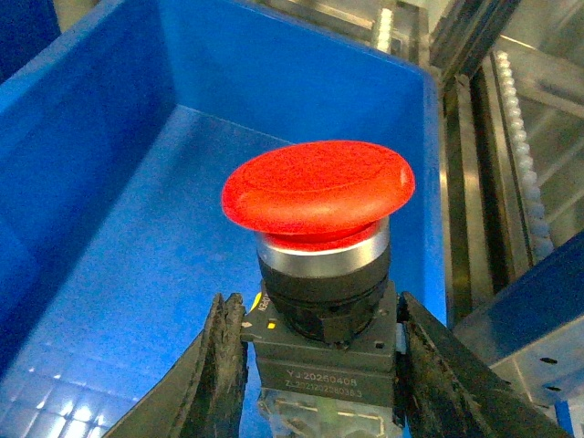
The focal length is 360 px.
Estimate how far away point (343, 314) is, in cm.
7.8
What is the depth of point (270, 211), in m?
0.07
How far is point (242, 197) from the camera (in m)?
0.07
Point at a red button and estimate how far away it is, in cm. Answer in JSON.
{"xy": [319, 191], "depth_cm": 6.7}
